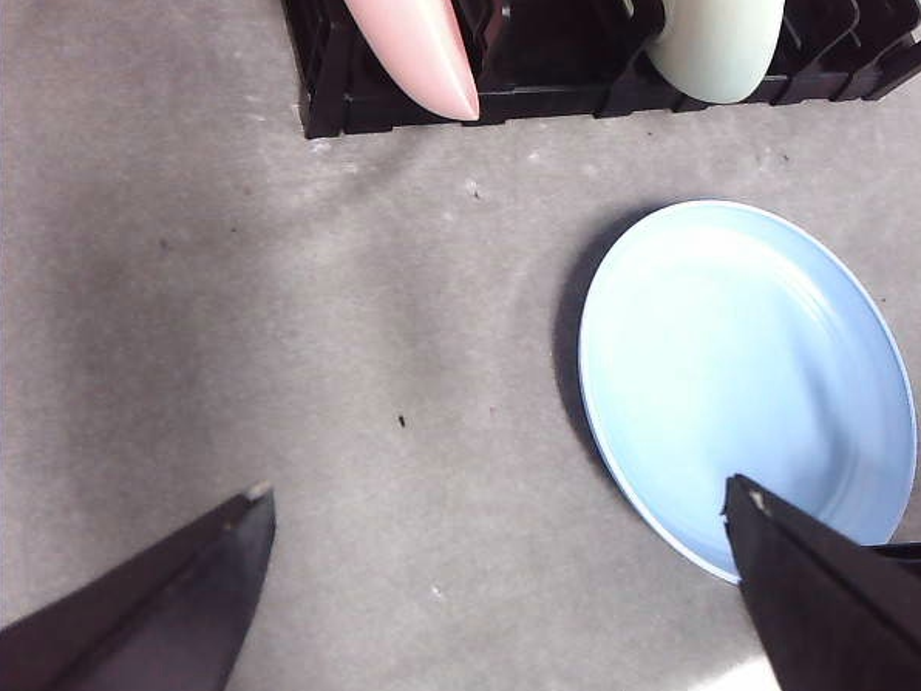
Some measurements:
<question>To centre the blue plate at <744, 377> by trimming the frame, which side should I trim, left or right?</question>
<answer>left</answer>
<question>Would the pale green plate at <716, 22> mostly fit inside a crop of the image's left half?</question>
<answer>no</answer>
